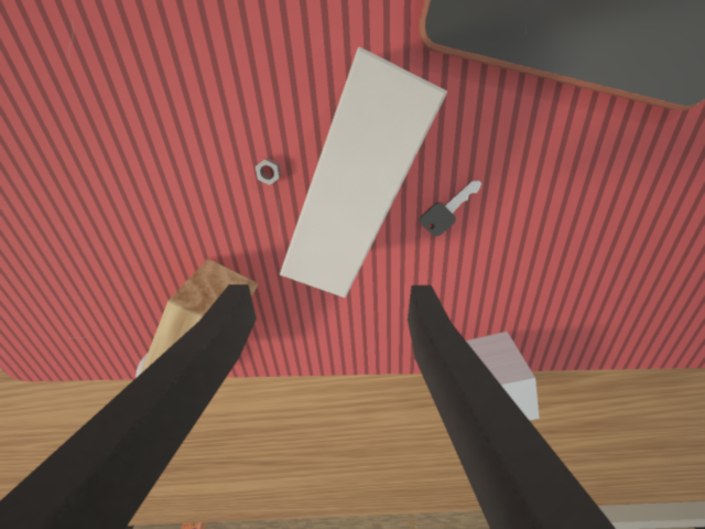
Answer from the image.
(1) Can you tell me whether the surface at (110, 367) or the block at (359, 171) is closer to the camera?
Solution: block at (359, 171)
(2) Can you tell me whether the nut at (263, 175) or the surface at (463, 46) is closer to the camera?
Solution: surface at (463, 46)
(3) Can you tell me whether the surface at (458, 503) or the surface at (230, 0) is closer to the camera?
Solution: surface at (230, 0)
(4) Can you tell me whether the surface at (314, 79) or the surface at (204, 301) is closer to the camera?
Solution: surface at (314, 79)
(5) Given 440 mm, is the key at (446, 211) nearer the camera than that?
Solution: yes
